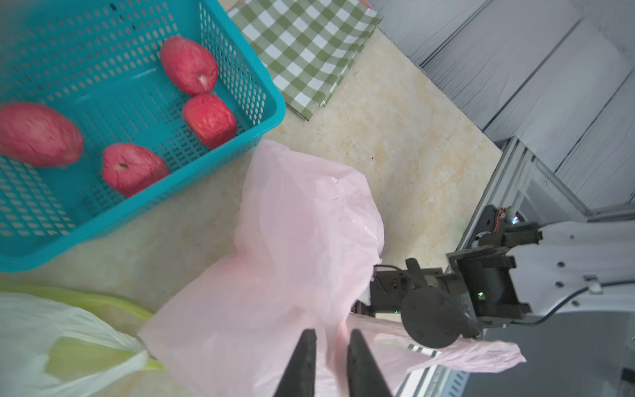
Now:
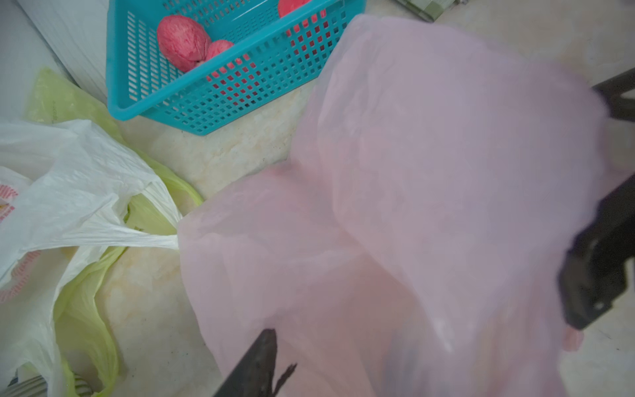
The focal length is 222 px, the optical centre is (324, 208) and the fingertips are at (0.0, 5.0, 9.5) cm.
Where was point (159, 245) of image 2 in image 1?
[120, 376]
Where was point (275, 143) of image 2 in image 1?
[204, 227]
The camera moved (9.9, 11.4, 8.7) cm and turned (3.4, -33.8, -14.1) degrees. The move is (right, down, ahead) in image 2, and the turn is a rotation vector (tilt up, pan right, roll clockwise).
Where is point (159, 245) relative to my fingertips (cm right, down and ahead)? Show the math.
In image 1: (120, 376)
Lens distortion: small
With the camera's turn undone = (120, 376) rotated by (-3.4, 33.8, 14.1) degrees = (262, 317)
Parallax in x = 262 - 159 = 103 px
Pixels from centre = 262 - 324 = -62 px
Depth = (focal length * move right - pixels from centre * move ahead) / parallax = (222 * 9.9 - (-62) * 8.7) / 103 = (2197.8 - (-539.4)) / 103 = 2737.2 / 103 = 26.6 cm
Right of the camera ~ -19.8 cm
Down from the camera ~ 4.1 cm
From the fingertips = (right, down, depth) - fingertips = (-19.8, 4.1, 26.6) - (0.0, 5.0, 9.5) = (-19.8, -0.9, 17.1) cm
Between the fingers? no
